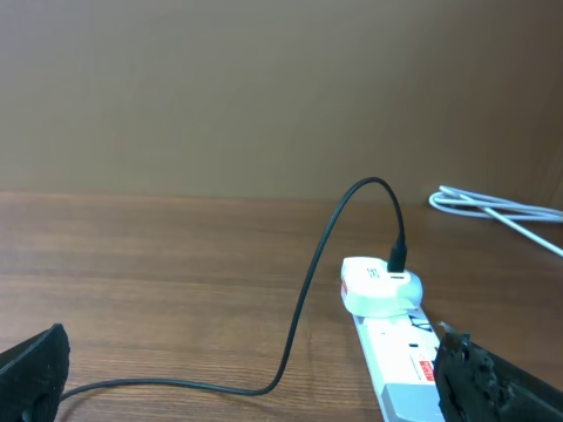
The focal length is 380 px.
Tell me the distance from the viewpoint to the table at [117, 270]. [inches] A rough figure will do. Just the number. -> 17
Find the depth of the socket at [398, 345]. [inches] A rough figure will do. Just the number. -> 13
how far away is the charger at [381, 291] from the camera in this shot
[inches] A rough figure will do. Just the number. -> 14
